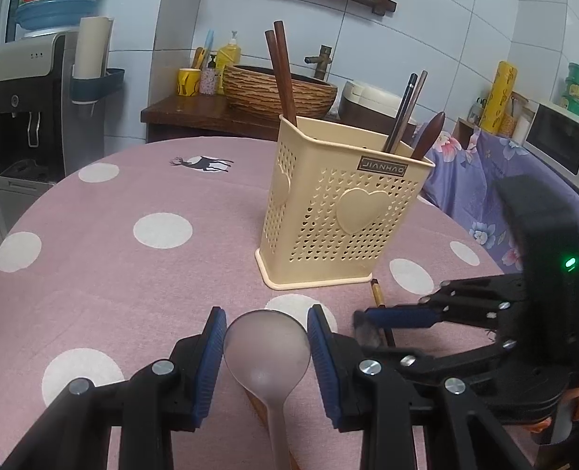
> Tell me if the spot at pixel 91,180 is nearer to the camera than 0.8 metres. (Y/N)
Y
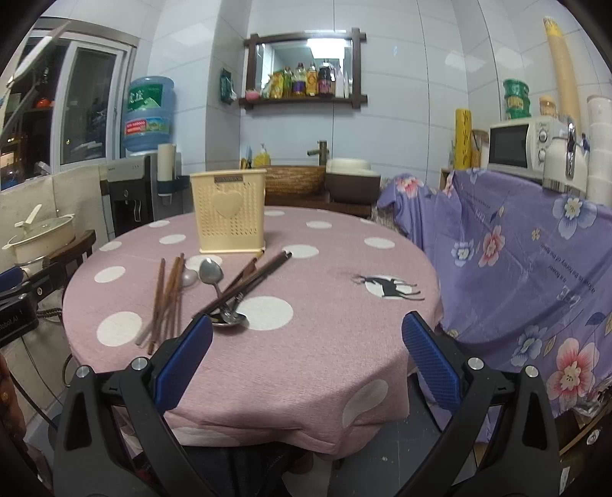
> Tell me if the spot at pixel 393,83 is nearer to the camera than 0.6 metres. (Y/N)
N
